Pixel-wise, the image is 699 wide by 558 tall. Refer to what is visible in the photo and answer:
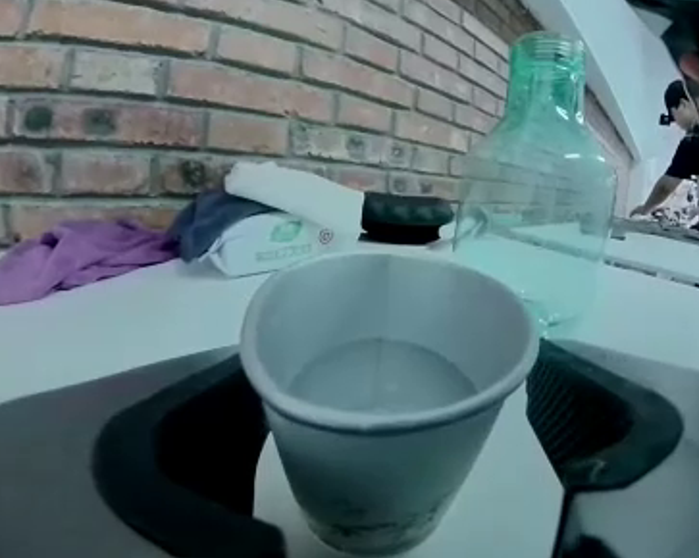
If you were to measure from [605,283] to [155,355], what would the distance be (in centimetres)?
47.5

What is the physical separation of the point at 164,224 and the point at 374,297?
1.078ft

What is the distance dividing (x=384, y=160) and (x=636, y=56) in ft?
9.348

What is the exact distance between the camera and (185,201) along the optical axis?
0.333 meters

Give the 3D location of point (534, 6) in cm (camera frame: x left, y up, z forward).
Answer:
(-50.0, 73.3, 46.9)

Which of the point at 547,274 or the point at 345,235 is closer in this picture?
the point at 547,274

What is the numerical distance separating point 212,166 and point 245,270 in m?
0.158

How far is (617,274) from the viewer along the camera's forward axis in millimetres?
347

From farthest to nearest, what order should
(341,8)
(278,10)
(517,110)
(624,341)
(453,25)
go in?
(453,25), (341,8), (278,10), (624,341), (517,110)

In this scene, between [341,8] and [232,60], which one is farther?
[341,8]

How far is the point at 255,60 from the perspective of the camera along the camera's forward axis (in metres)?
0.302

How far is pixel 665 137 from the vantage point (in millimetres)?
2021

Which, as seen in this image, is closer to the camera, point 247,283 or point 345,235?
point 247,283

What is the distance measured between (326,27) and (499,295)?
445 millimetres

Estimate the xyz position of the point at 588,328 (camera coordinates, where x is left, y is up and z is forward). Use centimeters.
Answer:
(-20.6, -5.5, 21.2)

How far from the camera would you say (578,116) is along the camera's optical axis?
0.485ft

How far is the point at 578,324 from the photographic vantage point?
22.0 cm

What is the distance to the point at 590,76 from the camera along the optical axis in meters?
0.783

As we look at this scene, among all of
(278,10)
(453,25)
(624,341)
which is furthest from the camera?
(453,25)

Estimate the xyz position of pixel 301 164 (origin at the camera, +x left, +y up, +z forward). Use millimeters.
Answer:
(72, 160, 393)

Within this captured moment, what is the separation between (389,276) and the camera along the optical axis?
10.8 centimetres

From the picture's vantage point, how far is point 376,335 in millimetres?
112

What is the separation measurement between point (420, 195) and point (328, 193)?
286 millimetres
